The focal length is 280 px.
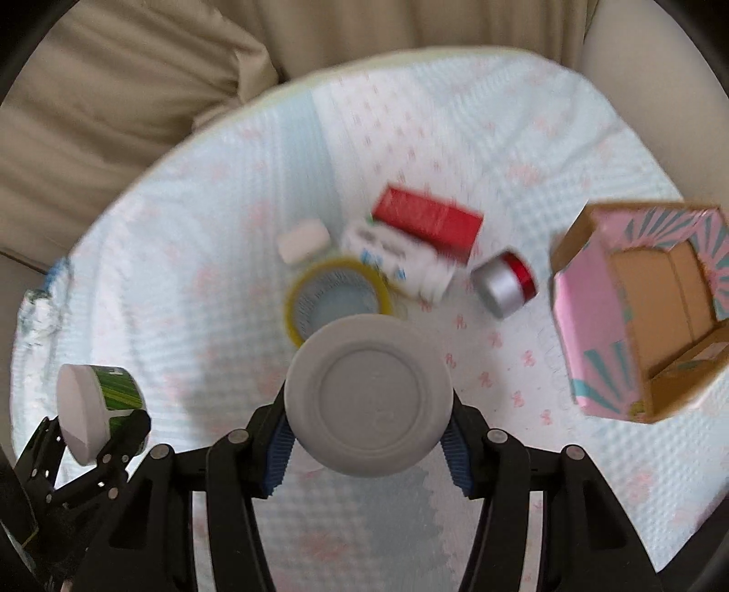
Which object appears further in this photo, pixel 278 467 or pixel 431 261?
pixel 431 261

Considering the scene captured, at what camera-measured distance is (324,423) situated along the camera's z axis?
0.085 m

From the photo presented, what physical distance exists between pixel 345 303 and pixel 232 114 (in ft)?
1.682

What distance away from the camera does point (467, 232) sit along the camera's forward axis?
9.60 inches

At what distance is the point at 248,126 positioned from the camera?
1.315 feet

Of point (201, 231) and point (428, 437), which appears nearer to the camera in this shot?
point (428, 437)

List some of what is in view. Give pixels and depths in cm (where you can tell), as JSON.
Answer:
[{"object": "open pink cardboard box", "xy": [638, 310]}, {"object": "silver-and-red jar", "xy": [504, 283], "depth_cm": 21.6}, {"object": "round white jar", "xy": [369, 396], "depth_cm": 8.9}, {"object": "yellow tape roll", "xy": [337, 296], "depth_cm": 28.6}, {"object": "white bottle", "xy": [401, 260], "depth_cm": 25.2}, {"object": "small white case", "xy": [303, 239], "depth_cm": 30.6}]

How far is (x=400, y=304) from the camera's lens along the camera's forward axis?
272 mm

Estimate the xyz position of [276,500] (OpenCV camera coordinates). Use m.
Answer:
(-0.096, 0.204, 0.239)

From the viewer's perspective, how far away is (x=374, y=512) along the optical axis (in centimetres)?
22.0

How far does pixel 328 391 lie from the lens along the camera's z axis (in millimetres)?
89

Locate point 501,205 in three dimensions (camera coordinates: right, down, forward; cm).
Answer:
(15.4, -12.0, 27.3)

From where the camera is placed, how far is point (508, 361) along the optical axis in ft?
0.781

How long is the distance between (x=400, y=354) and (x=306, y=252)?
23.6 cm

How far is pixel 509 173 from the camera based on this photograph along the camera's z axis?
0.917 ft

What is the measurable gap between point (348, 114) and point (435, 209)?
24.6cm

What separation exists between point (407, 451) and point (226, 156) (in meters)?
0.512

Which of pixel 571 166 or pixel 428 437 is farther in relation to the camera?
pixel 571 166
